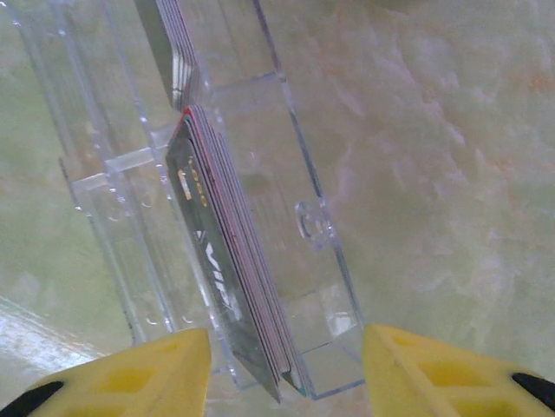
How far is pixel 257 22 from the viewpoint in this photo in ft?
0.64

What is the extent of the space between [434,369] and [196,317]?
0.494 feet

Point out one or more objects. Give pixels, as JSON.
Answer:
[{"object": "clear plastic rack", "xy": [316, 221]}]

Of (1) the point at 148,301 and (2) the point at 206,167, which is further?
(1) the point at 148,301

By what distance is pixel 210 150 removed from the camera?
0.10 metres

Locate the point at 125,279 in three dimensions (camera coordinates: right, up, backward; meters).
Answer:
(-0.087, -0.039, -0.189)

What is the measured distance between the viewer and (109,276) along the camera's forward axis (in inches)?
7.41

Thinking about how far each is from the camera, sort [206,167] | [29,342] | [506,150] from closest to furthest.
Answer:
[206,167] → [29,342] → [506,150]

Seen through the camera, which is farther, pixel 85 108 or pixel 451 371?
pixel 85 108

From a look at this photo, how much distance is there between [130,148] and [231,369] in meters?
0.14

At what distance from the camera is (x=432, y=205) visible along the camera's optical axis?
211 mm

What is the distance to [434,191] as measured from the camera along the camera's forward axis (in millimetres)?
211

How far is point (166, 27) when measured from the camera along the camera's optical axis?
0.10 meters

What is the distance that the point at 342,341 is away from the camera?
20.6cm

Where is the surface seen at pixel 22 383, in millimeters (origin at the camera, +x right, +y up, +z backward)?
(-141, -96, -184)

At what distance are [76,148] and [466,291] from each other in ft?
0.82

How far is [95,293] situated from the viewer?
0.615ft

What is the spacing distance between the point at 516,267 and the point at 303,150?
6.28 inches
